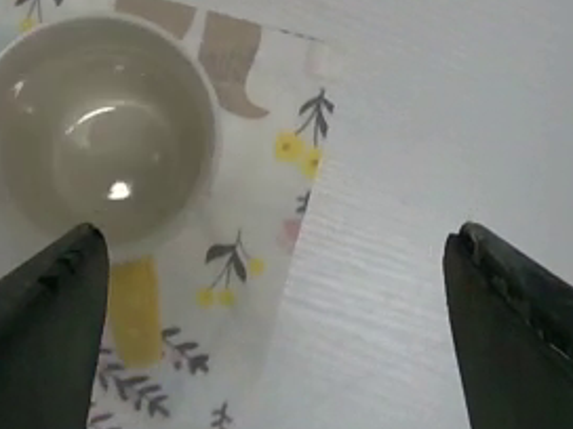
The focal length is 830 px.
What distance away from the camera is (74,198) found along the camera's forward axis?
0.351 m

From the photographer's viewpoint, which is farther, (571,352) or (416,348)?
(416,348)

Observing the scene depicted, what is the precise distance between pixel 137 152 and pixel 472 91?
0.504 ft

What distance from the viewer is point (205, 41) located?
35.9cm

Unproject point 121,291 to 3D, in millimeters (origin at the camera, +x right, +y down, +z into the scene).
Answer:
(-53, 24, 269)

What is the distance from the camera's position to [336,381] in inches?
14.50

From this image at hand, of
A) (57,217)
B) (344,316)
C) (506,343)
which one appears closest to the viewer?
(506,343)

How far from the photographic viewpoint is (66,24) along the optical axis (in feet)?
0.842

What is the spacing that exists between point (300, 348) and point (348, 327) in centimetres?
2.3

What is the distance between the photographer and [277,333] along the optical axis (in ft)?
1.196

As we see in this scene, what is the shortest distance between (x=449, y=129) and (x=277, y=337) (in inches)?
4.74

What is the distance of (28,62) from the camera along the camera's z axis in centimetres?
26.3

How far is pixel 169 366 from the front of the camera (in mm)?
358

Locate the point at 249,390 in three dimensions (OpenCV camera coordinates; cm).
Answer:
(-1.6, 7.4, 36.3)

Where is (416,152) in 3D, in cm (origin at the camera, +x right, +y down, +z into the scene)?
(5.8, -2.8, 37.3)

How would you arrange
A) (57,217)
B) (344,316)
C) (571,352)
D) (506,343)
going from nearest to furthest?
(571,352), (506,343), (57,217), (344,316)

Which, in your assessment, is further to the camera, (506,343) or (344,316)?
(344,316)

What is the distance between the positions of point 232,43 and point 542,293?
0.273 metres

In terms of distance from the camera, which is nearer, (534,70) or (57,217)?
(57,217)

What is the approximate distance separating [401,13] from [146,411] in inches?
8.12

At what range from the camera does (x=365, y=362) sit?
1.214 feet

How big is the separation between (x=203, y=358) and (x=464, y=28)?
188 mm

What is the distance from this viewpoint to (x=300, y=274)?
0.366 meters
